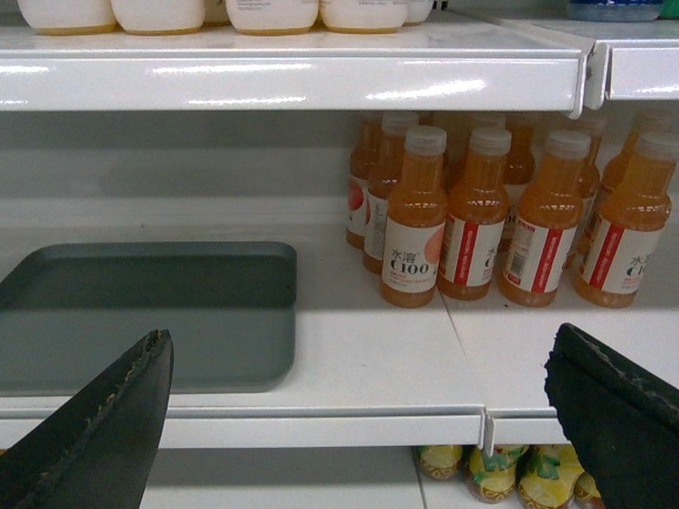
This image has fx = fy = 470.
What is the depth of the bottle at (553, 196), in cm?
51.2
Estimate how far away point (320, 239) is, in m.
0.656
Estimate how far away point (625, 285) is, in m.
0.520
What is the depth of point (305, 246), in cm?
64.2
